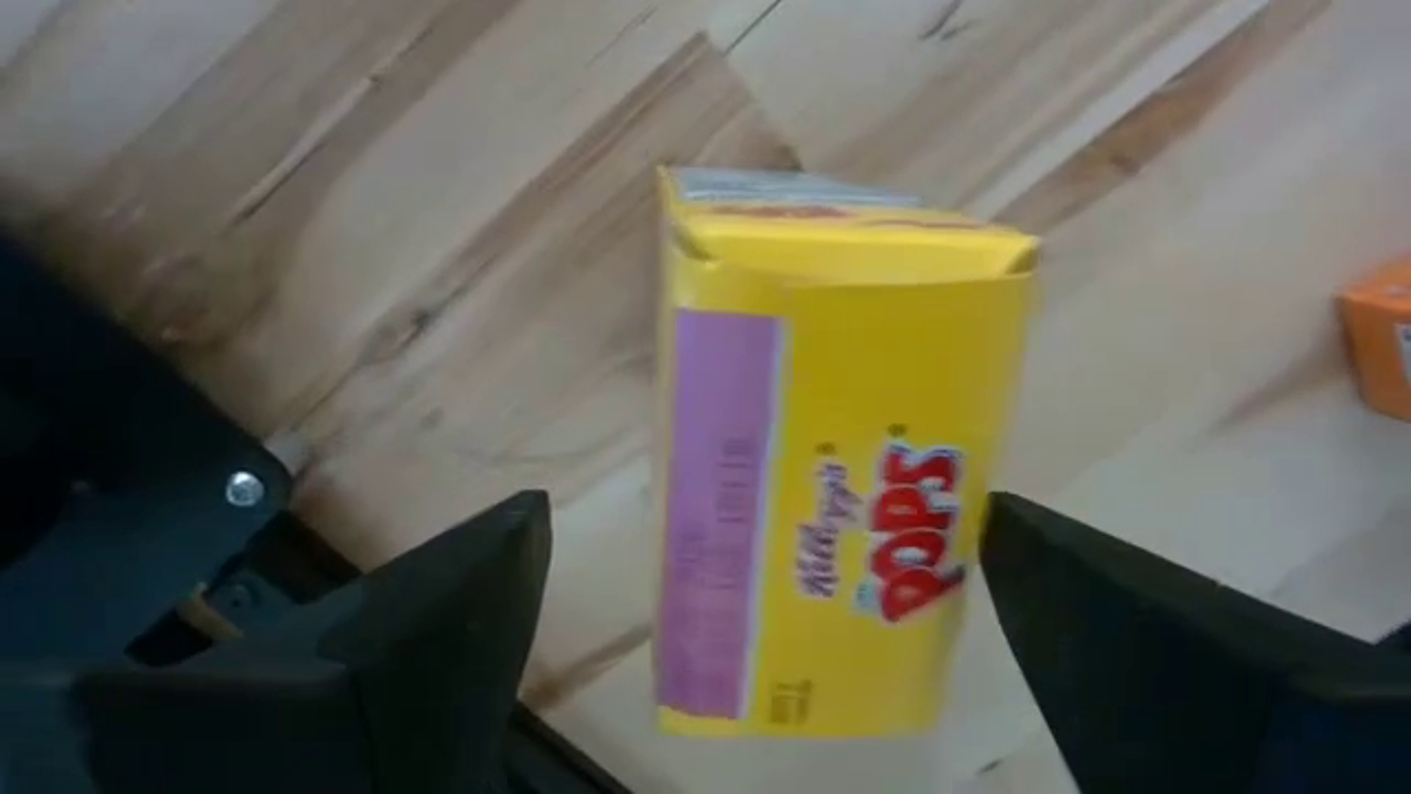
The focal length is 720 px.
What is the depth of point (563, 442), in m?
0.207
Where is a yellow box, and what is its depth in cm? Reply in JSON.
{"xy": [845, 296], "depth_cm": 8.2}
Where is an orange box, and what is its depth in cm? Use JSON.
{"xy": [1374, 301], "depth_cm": 21.3}
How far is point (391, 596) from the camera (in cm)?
7.0
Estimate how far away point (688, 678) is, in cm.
9.6
